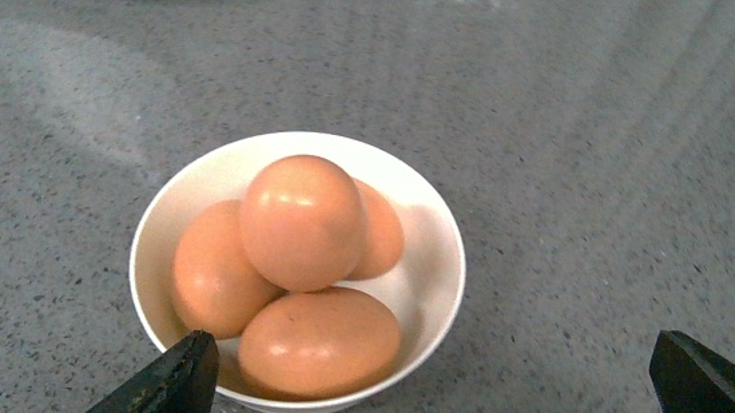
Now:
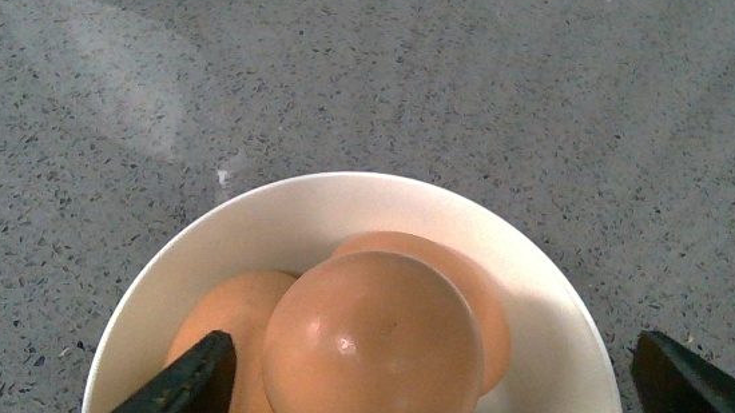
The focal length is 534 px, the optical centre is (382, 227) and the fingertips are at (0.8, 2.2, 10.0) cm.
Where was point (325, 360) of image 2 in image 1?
[273, 214]
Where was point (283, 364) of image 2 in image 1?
[250, 224]
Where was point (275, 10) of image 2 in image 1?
[227, 31]
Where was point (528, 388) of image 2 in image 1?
[418, 266]
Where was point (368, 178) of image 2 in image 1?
[301, 135]
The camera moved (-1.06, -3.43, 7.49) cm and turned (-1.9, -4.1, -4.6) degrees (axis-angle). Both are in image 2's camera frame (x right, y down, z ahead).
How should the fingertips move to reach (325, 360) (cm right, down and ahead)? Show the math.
In image 1: (273, 214)
Lens distortion: small
Without the rotation = (273, 214) rotated by (1.9, 4.1, 4.6) degrees = (314, 189)
Parallax in y = 189 - 360 = -171 px
Pixels from centre = 189 - 227 = -38 px
Depth = (focal length · move down - pixels from centre · move ahead) / parallax = (534 · (-3.43) - (-38) · 7.49) / (-171) = (-1831.62 - (-284.62)) / (-171) = -1547 / (-171) = 9.0 cm
Right of the camera = (x - centre x) · depth / focal length = (325 - 382) · 9.0 / 534 = -1.0 cm
Down from the camera = (y - centre y) · depth / focal length = (360 - 227) · 9.0 / 534 = 2.2 cm
From the fingertips = (right, down, depth) - fingertips = (-1.0, 2.2, 9.0) - (0.8, 2.2, 10.0) = (-1.8, 0.0, -1.0) cm
If I closed now, would that point be between the fingertips? yes
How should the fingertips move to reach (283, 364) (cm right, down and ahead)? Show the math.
In image 1: (250, 224)
Lens distortion: small
Without the rotation = (250, 224) rotated by (1.9, 4.1, 4.6) degrees = (291, 198)
Parallax in y = 198 - 364 = -166 px
Pixels from centre = 198 - 227 = -29 px
Depth = (focal length · move down - pixels from centre · move ahead) / parallax = (534 · (-3.43) - (-29) · 7.49) / (-166) = (-1831.62 - (-217.21)) / (-166) = -1614.41 / (-166) = 9.7 cm
Right of the camera = (x - centre x) · depth / focal length = (283 - 382) · 9.7 / 534 = -1.8 cm
Down from the camera = (y - centre y) · depth / focal length = (364 - 227) · 9.7 / 534 = 2.5 cm
From the fingertips = (right, down, depth) - fingertips = (-1.8, 2.5, 9.7) - (0.8, 2.2, 10.0) = (-2.6, 0.3, -0.3) cm
If I closed now, would that point be between the fingertips? maybe
